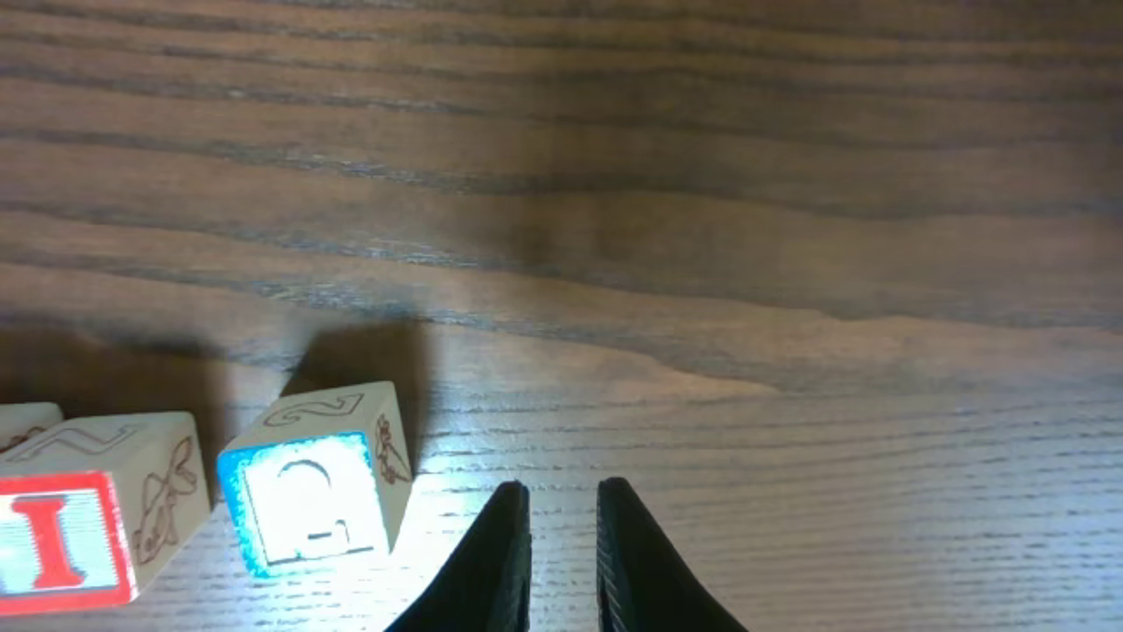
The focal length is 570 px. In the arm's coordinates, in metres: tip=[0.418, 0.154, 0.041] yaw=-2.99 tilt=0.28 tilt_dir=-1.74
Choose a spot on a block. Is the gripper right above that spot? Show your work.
Block: pixel (313, 467)
Where the gripper would land: (538, 415)
Error right in the image: about -0.046 m
Error up in the image: about 0.001 m
Image right, in the arm's axes = (cos(yaw), sin(yaw)) = (cos(-2.99), sin(-2.99)) = (-0.989, -0.151)
Image up, in the arm's axes = (-sin(yaw), cos(yaw)) = (0.151, -0.989)
Move = error right * image right + error up * image up = -0.046 * (-0.989, -0.151) + 0.001 * (0.151, -0.989) = (0.046, 0.006) m
Goal = tip + move = (0.418, 0.154) + (0.046, 0.006) = (0.464, 0.160) m
Distance to move = sqrt(0.046^2 + 0.006^2) = 0.046 m
Lined up (within 0.02 m)? 0.046 >= 0.02, so no
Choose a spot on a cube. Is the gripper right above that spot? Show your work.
Cube: pixel (28, 423)
Where the gripper would land: (538, 415)
Error right in the image: about -0.116 m
Error up in the image: about 0.004 m
Image right, in the arm's axes = (cos(yaw), sin(yaw)) = (cos(-2.99), sin(-2.99)) = (-0.989, -0.151)
Image up, in the arm's axes = (-sin(yaw), cos(yaw)) = (0.151, -0.989)
Move = error right * image right + error up * image up = -0.116 * (-0.989, -0.151) + 0.004 * (0.151, -0.989) = (0.115, 0.014) m
Goal = tip + move = (0.418, 0.154) + (0.115, 0.014) = (0.533, 0.168) m
Distance to move = sqrt(0.115^2 + 0.014^2) = 0.116 m
Lined up (within 0.02 m)? 0.116 >= 0.02, so no
